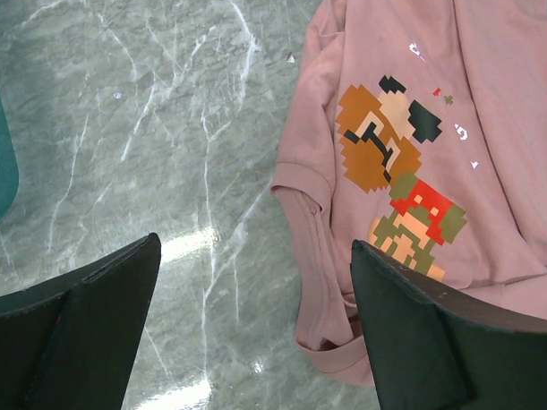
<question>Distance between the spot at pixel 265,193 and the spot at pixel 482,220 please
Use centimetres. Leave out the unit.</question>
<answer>21.5</answer>
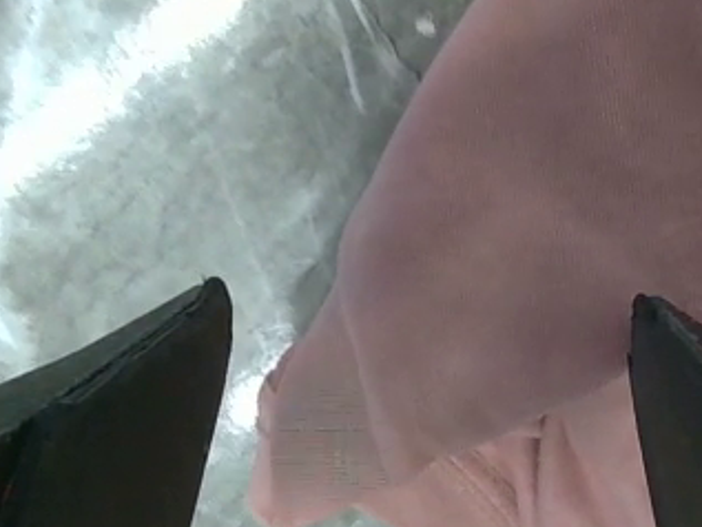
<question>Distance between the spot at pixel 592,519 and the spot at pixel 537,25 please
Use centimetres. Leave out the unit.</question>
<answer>10.9</answer>
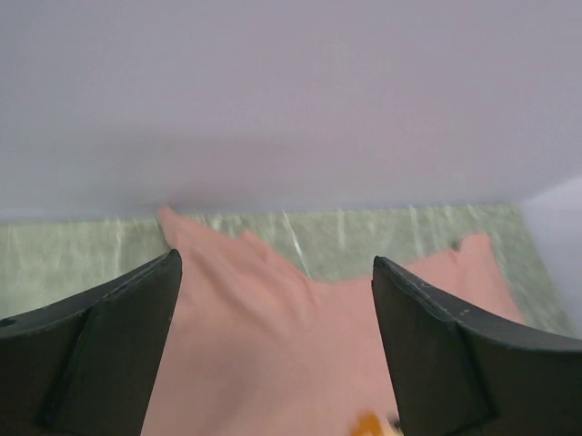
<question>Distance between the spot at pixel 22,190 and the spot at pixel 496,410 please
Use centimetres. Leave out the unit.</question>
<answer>34.3</answer>
